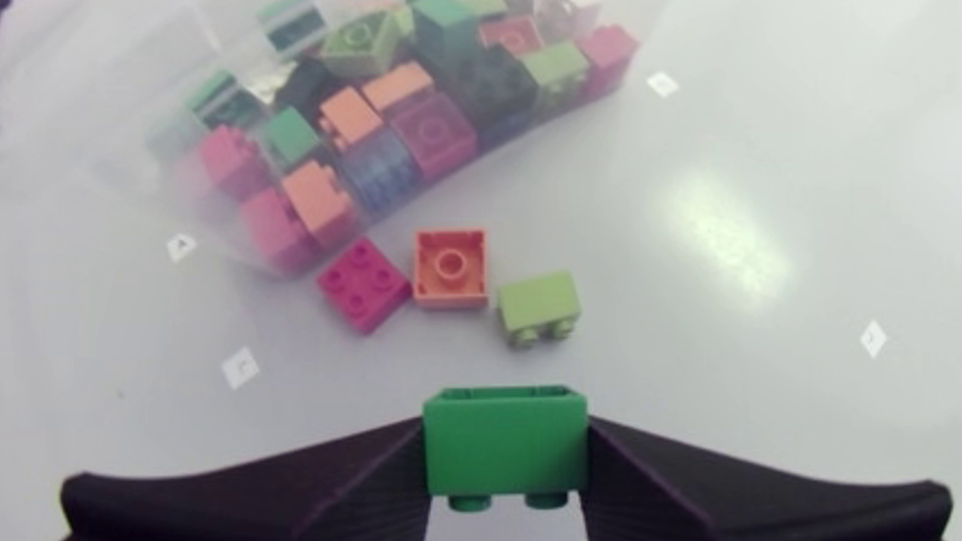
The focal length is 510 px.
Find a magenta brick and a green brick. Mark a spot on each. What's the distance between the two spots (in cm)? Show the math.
Magenta brick: pixel (433, 129), depth ≈ 20.1 cm
Green brick: pixel (539, 304), depth ≈ 20.6 cm
Gap in the image plane ≈ 8.4 cm
Depth gap = 20.6 - 20.1 = 0.5 cm
Total distance = √(gap in the image plane² + depth gap²) = √(8.4² + 0.5²) = 8.4 cm
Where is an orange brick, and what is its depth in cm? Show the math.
Location: (449, 250)
Edge pixels: (413, 268), (483, 268)
Span in pixels = 483 - 413 = 70 px
Actual span ≈ 3.2 cm
Distance = focal length × actual span / span in pixels = 510 × 3.2 / 70 = 23.3 cm
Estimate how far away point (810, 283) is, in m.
0.243
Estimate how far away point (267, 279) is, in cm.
24.0
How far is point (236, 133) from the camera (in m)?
0.129
